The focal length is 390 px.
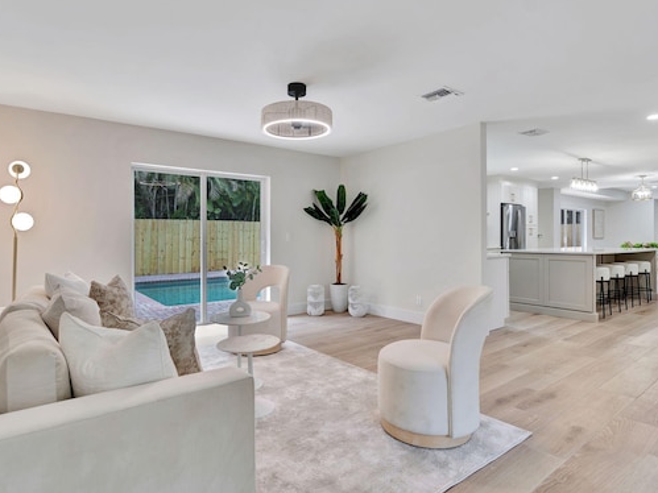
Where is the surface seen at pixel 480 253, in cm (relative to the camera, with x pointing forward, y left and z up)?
(455, -173, -8)

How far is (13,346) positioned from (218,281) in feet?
13.2

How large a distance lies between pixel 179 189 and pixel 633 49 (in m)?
4.57

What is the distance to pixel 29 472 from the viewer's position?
0.98 metres

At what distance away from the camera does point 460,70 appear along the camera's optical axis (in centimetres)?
304

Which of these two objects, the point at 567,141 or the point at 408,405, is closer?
the point at 408,405

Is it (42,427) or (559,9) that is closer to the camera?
(42,427)

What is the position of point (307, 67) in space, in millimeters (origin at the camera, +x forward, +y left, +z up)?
(2914, 161, 1343)

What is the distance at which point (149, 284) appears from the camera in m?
4.70

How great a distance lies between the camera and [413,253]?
5348 mm

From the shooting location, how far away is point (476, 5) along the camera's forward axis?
217 centimetres

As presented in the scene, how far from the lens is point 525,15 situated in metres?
2.27

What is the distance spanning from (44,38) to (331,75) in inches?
77.2

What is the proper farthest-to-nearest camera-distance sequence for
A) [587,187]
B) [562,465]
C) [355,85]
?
[587,187] > [355,85] > [562,465]

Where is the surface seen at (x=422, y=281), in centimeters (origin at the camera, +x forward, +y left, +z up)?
(525, -123, -46)

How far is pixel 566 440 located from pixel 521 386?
83 cm

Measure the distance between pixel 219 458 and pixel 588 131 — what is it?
5.40 meters

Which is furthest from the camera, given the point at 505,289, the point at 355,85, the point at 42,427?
the point at 505,289

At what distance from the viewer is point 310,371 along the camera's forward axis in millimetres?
3474

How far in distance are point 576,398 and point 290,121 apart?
9.66 ft

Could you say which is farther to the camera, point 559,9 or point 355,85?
point 355,85

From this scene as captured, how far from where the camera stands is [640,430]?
2.49 metres

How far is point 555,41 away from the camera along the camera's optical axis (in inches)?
102
